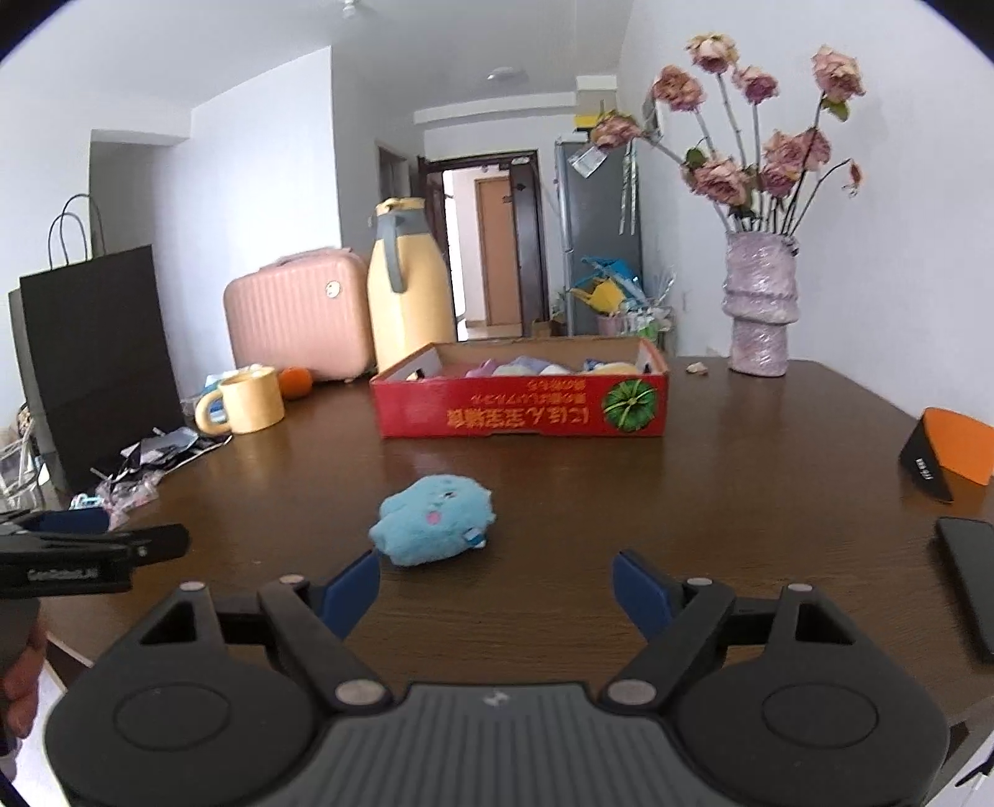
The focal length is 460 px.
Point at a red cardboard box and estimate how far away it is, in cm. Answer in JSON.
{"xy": [422, 396], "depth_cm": 50.8}
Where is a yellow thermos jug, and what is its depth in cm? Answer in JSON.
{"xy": [409, 287], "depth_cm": 68.7}
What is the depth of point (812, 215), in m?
0.71
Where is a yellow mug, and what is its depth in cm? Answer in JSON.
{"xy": [253, 401], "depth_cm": 60.7}
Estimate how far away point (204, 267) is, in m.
2.89
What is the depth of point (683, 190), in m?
1.73
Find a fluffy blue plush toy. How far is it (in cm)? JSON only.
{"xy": [436, 519], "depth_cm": 30.3}
